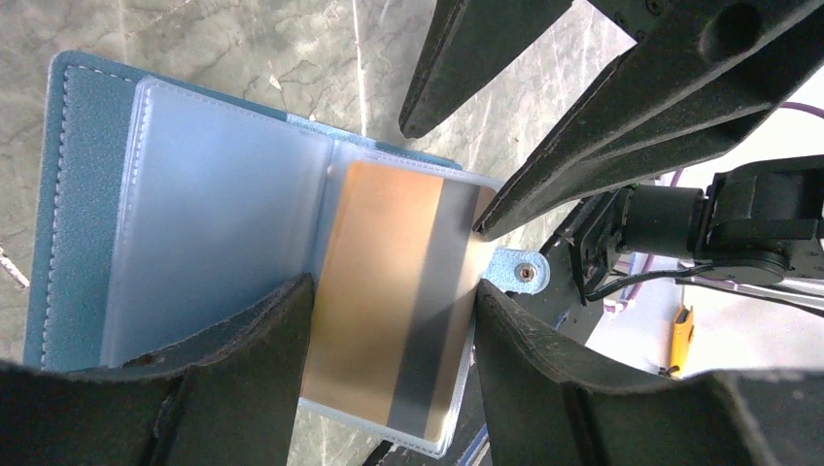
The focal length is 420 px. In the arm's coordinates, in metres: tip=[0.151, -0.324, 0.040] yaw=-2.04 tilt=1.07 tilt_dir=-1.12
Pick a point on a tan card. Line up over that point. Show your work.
Tan card: pixel (407, 254)
Spot straight below the gripper: (393, 284)
Gap right in the image: about -0.001 m
Gap up in the image: about 0.012 m
Image right, in the arm's axes = (cos(yaw), sin(yaw)) = (cos(-2.04), sin(-2.04)) = (-0.452, -0.892)
Image up, in the arm's axes = (-sin(yaw), cos(yaw)) = (0.892, -0.452)
Move = gap right * image right + gap up * image up = -0.001 * (-0.452, -0.892) + 0.012 * (0.892, -0.452) = (0.011, -0.005) m
Target = tip + move = (0.151, -0.324) + (0.011, -0.005) = (0.162, -0.329) m
Distance to move = sqrt(0.011^2 + (-0.005)^2) = 0.012 m
Lined up before the move (within 0.02 m)? 0.012 < 0.02, so yes
